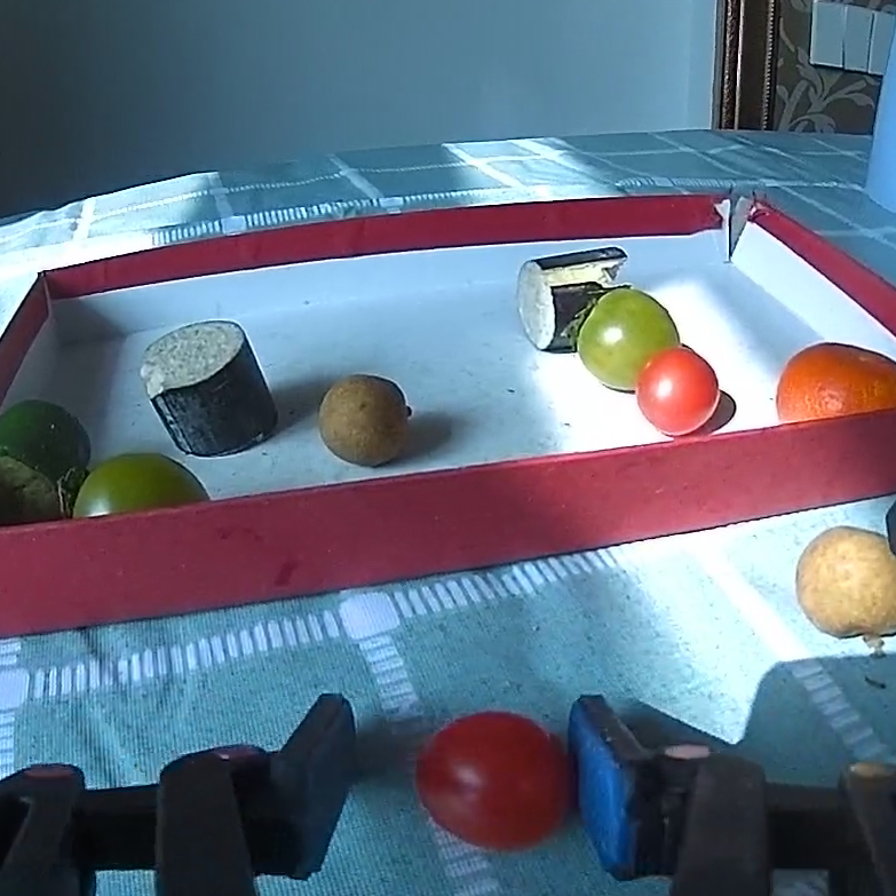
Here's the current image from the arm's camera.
1. When rendering a z-buffer whose values increase with distance from the camera, which has the larger value, the red cherry tomato at column 491, row 776 or the dark cut cylinder at column 205, row 383?
The dark cut cylinder.
2. If a spotlight sweeping sideways lit the red cherry tomato at column 491, row 776 first and then the dark cut cylinder at column 205, row 383, which way was it moving, right or left?
Left.
3. Were both items moved onto the same ray from the camera without changing their distances, which would be the occluder, the dark cut cylinder at column 205, row 383 or the red cherry tomato at column 491, row 776?
The red cherry tomato.
4. Trimming a strip off just one side edge, which side, right or left, would you crop to cut out the dark cut cylinder at column 205, row 383 but keep the red cherry tomato at column 491, row 776?
Left.
5. With pixel rows counted downward from the top edge, which has the larger row number, the red cherry tomato at column 491, row 776 or the dark cut cylinder at column 205, row 383?
The red cherry tomato.
